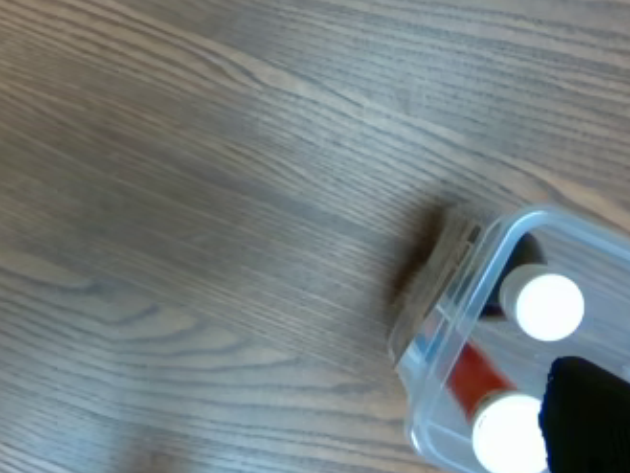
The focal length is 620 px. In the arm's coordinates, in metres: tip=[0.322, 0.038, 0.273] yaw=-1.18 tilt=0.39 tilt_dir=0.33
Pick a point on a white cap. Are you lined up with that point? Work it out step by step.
White cap: pixel (540, 293)
Where the gripper would land: (232, 186)
Error right in the picture ≈ 0.131 m
Error up in the picture ≈ -0.033 m
Picture right, in the arm's axes = (cos(yaw), sin(yaw)) = (cos(-1.18), sin(-1.18)) = (0.381, -0.925)
Picture up, in the arm's axes = (-sin(yaw), cos(yaw)) = (0.925, 0.381)
Move = error right × picture right + error up × picture up = 0.131 × (0.381, -0.925) + (-0.033) × (0.925, 0.381) = (0.019, -0.134) m
Goal = tip + move = (0.322, 0.038) + (0.019, -0.134) = (0.341, -0.096) m
Distance to move = √(0.019² + (-0.134)²) = 0.135 m
Lined up (within 0.02 m)? 0.135 ≥ 0.02, so no
